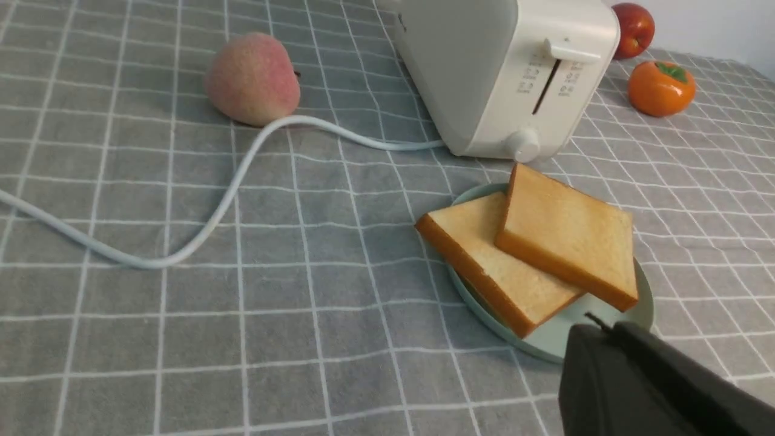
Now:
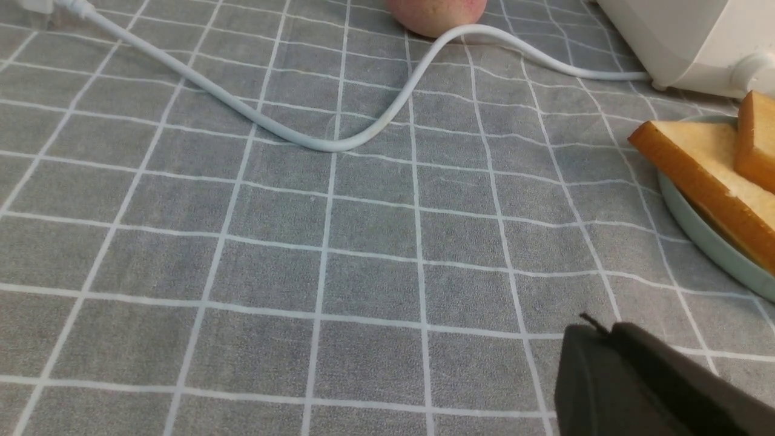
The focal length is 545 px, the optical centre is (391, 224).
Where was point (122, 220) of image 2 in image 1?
out of view
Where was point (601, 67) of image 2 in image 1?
[408, 136]
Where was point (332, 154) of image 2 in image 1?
[162, 269]
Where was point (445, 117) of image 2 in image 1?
[269, 210]
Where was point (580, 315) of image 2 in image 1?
[372, 393]
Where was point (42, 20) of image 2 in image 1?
out of view
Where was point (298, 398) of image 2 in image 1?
out of view
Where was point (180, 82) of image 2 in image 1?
[12, 213]
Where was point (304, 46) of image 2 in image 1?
[133, 150]
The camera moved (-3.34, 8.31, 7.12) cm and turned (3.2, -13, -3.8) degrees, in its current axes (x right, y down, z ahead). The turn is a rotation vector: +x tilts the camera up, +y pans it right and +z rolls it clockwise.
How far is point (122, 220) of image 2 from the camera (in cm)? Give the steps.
Match in image 1: out of view, so can't triangulate
Estimated depth ≈ 23.8 cm
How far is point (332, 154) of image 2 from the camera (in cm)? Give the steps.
Match in image 1: (162, 269)
Lens distortion: small
Without the rotation = (162, 269) rotated by (-3.2, 13, 3.8) degrees = (293, 286)
Parallax in y = 286 - 154 = 132 px
Pixels from centre = 286 - 224 = 62 px
Depth = (focal length · move down - pixels from centre · move ahead) / parallax = (545 · 8.31 - 62 · 7.12) / 132 = (4528.95 - 441.44) / 132 = 4087.51 / 132 = 31.0 cm
